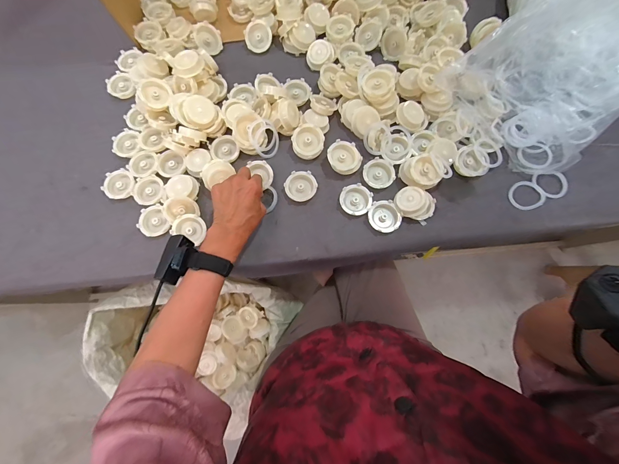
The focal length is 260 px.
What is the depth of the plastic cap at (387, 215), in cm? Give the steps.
Endpoints: (367, 217), (402, 217)
True size: about 6.3 cm
Size in the image = 402 - 367 = 35 px
Distance from the camera = focal length * true size / size in the image = 260 * 6.3 / 35 = 46.8 cm
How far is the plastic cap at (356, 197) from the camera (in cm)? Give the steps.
Endpoints: (339, 199), (372, 199)
True size: about 6.3 cm
Size in the image = 372 - 339 = 33 px
Distance from the camera = focal length * true size / size in the image = 260 * 6.3 / 33 = 49.6 cm
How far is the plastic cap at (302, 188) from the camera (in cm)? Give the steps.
Endpoints: (283, 186), (317, 186)
True size: about 6.5 cm
Size in the image = 317 - 283 = 34 px
Distance from the camera = focal length * true size / size in the image = 260 * 6.5 / 34 = 49.7 cm
